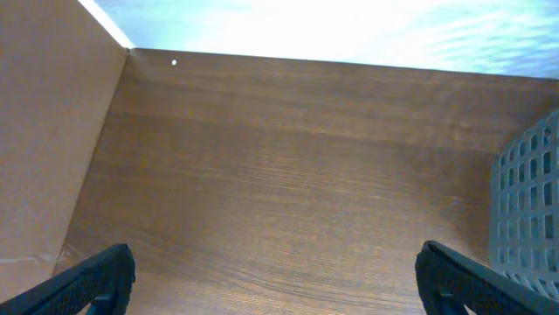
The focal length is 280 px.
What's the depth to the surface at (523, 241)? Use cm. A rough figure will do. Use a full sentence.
From the lens, the surface at (523, 241) is about 34 cm away.
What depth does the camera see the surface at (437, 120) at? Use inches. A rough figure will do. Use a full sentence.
In camera coordinates, the surface at (437, 120) has a depth of 19 in.
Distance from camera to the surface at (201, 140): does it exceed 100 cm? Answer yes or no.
no
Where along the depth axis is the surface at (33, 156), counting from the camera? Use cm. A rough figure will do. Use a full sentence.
Measured from the camera, the surface at (33, 156) is 43 cm away.
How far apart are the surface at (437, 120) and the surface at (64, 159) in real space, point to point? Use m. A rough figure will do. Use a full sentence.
The distance from the surface at (437, 120) to the surface at (64, 159) is 0.65 m.
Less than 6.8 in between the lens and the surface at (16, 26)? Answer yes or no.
no
